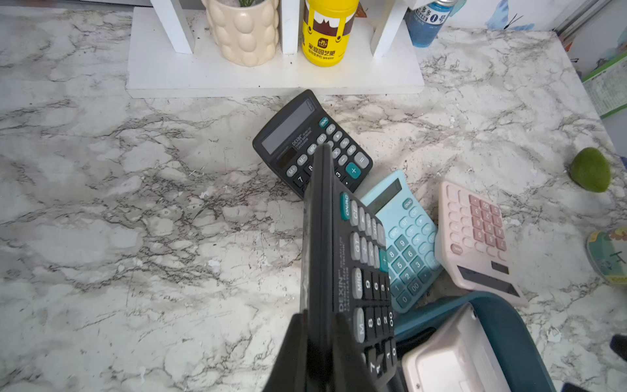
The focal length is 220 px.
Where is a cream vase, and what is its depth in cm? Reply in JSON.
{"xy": [245, 29], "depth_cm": 28.6}
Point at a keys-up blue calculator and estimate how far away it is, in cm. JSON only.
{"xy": [412, 266], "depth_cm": 29.5}
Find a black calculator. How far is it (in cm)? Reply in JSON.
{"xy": [301, 127], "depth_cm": 30.9}
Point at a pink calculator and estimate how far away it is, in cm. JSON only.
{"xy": [471, 241], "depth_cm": 29.5}
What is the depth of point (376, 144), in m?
0.36
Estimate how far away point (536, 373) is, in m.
0.23
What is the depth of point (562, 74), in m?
0.47
